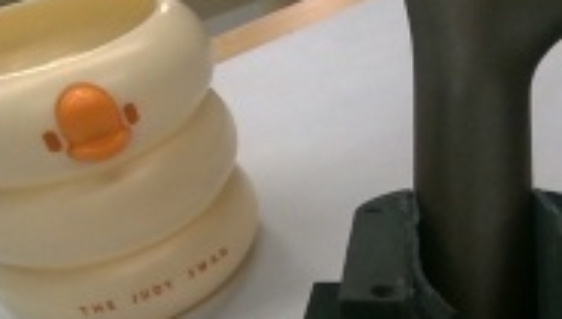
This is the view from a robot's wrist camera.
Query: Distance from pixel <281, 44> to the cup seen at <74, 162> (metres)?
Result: Straight line: 0.288 m.
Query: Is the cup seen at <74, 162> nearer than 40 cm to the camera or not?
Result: yep
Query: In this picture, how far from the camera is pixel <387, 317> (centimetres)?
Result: It's 6.8 cm away.
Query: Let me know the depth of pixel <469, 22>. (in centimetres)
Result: Somewhere near 9.3 cm.
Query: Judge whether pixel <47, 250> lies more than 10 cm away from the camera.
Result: yep
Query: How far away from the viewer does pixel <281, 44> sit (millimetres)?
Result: The depth is 477 mm.
